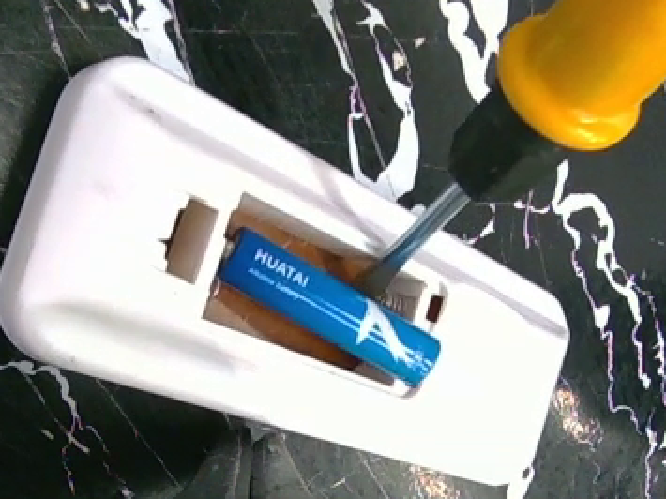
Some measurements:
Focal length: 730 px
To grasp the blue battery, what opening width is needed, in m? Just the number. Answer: 0.010
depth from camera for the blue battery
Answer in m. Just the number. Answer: 0.127
